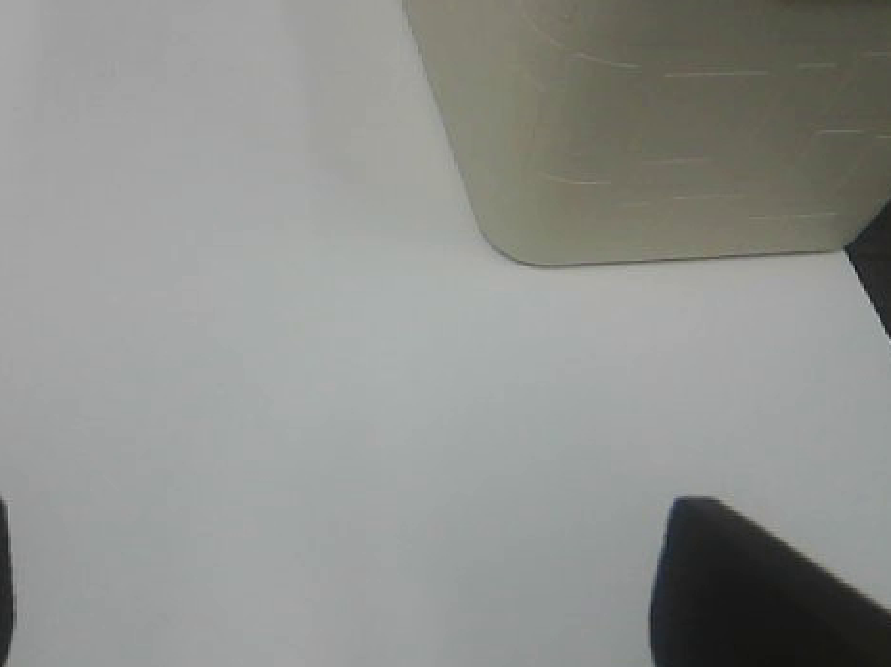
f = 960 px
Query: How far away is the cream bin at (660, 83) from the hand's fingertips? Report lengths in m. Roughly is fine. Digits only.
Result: 0.32
